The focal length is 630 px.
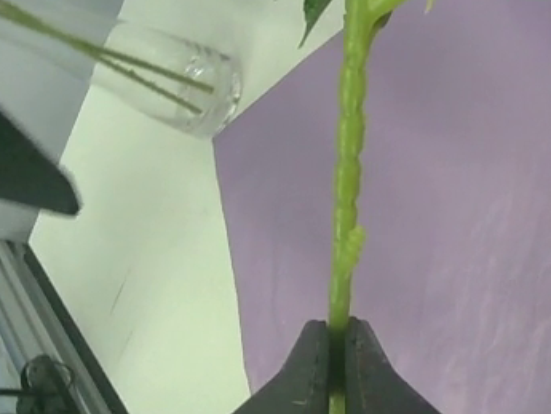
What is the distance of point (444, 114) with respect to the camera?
0.334 metres

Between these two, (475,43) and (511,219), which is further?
(475,43)

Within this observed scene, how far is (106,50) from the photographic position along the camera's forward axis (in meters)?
0.435

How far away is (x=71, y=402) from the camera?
566 millimetres

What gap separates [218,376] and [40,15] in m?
0.257

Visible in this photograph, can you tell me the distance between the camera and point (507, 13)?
31.8 cm

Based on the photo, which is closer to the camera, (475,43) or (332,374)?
(332,374)

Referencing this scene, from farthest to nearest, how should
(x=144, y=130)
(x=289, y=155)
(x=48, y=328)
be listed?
(x=48, y=328) > (x=144, y=130) > (x=289, y=155)

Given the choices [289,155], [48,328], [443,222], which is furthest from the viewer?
[48,328]

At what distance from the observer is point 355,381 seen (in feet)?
0.328

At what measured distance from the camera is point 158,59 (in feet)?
1.487

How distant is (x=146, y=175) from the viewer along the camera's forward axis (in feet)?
1.843

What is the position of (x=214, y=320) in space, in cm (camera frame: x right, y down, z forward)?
(-4.3, 8.1, 44.8)

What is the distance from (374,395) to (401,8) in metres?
0.325

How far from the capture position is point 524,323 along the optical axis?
10.71 inches

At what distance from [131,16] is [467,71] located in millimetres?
413

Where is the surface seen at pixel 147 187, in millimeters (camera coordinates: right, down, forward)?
(-109, -16, 555)

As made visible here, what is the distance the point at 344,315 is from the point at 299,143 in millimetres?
296

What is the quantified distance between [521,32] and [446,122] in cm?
5.8

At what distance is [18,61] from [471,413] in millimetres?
613

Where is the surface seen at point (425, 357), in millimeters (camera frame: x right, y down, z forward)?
(77, 77, 309)

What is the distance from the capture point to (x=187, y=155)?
0.520 metres

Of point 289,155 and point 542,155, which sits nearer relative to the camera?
point 542,155
